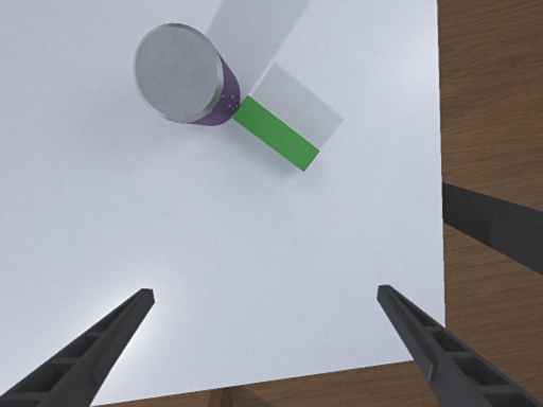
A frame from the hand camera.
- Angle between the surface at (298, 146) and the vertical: 90°
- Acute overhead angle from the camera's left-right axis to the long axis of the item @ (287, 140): 36°
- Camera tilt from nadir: 16°
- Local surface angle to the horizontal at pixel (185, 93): 0°
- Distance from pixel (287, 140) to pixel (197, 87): 4.7 inches
